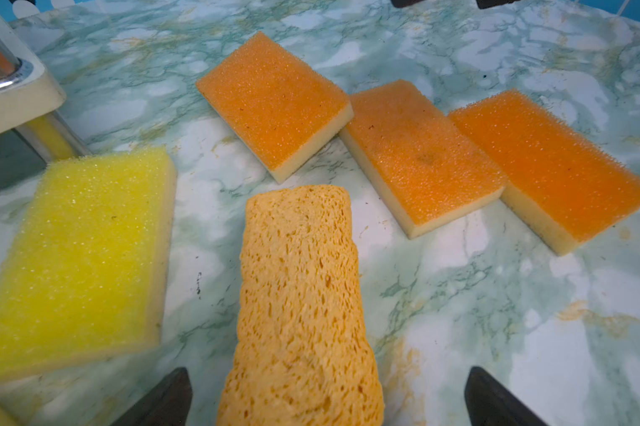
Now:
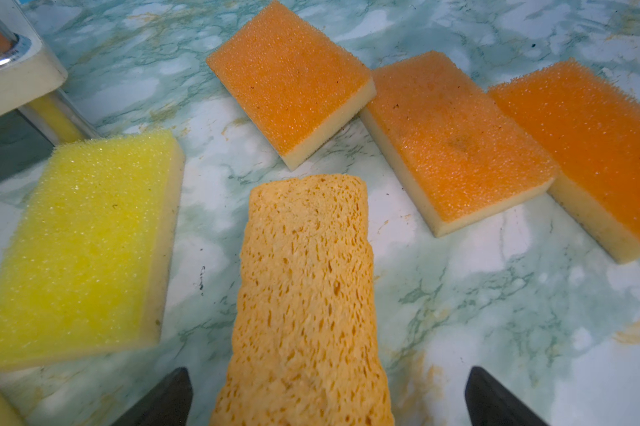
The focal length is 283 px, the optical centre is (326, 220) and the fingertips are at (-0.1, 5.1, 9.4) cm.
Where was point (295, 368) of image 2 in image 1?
[294, 351]
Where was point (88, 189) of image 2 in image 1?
[85, 202]
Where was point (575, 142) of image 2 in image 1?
[519, 156]
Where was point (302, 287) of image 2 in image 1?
[298, 281]
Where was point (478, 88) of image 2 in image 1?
[440, 111]
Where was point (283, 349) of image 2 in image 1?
[283, 335]
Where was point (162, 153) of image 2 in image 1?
[158, 169]
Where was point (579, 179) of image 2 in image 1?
[524, 187]
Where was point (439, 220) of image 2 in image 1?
[412, 223]
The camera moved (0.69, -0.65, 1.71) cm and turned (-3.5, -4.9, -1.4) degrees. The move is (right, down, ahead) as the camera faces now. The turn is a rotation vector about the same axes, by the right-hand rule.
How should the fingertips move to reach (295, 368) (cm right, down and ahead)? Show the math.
Match in image 1: (294, 351)
Lens distortion: small
Corrected for the turn = (294, 351) rotated by (3.5, 4.9, 1.4) degrees = (316, 329)
Disparity in y = 329 - 368 = -39 px
Pixels from centre = 329 - 220 = 109 px
Depth = (focal length * move down - pixels from centre * move ahead) / disparity = (283 * (-0.65) - 109 * 1.71) / (-39) = (-183.95 - 186.39) / (-39) = -370.34 / (-39) = 9.5 cm
Right of the camera ~ -1.1 cm
Down from the camera ~ 4.7 cm
Offset = (right, down, depth) - fingertips = (-1.1, 4.7, 9.5) - (-0.1, 5.1, 9.4) = (-1.0, -0.4, 0.1) cm
Between the fingers? yes
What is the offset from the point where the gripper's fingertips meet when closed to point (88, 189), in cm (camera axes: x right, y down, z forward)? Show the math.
Match in image 1: (85, 202)
Lens distortion: small
Corrected for the turn = (85, 202) rotated by (3.5, 4.9, 1.4) degrees = (123, 181)
Disparity in x = 123 - 88 = 35 px
Pixels from centre = 123 - 326 = -203 px
Depth = (focal length * move right - pixels from centre * move ahead) / disparity = (283 * 0.69 - (-203) * 1.71) / 35 = (195.27 - (-347.13)) / 35 = 542.4 / 35 = 15.5 cm
Right of the camera ~ -13.2 cm
Down from the camera ~ -1.6 cm
Offset = (right, down, depth) - fingertips = (-13.2, -1.6, 15.5) - (-0.1, 5.1, 9.4) = (-13.1, -6.7, 6.1) cm
Between the fingers? no
